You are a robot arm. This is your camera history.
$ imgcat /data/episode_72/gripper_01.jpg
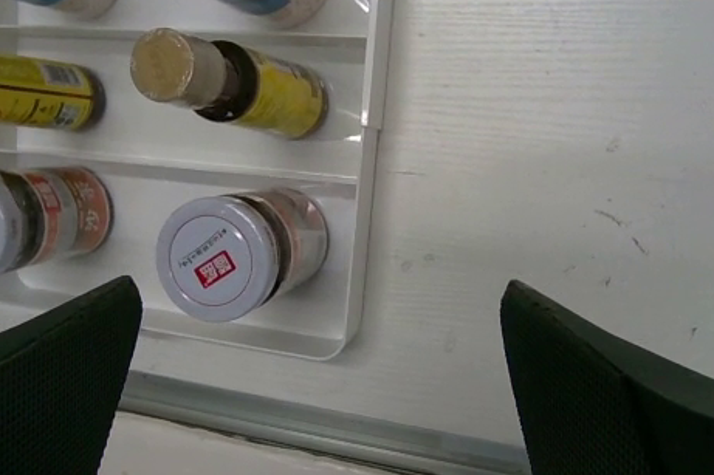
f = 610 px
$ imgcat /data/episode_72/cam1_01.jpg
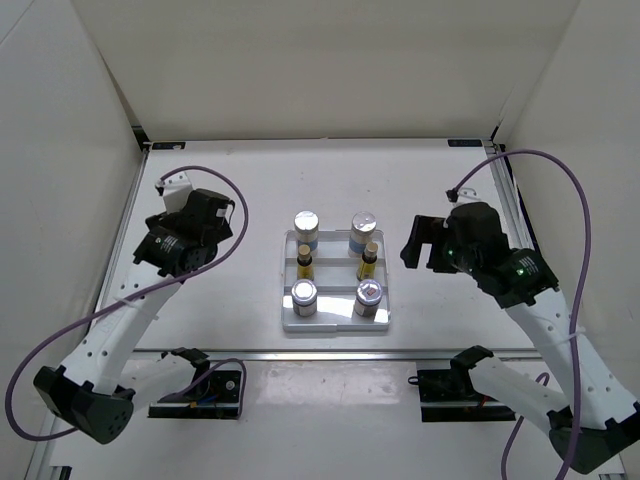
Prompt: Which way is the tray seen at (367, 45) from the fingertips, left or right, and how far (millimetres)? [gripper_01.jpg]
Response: Probably 17 millimetres right.

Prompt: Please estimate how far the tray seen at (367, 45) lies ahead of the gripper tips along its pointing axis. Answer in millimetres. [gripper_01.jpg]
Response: The tray seen at (367, 45) is 194 millimetres ahead.

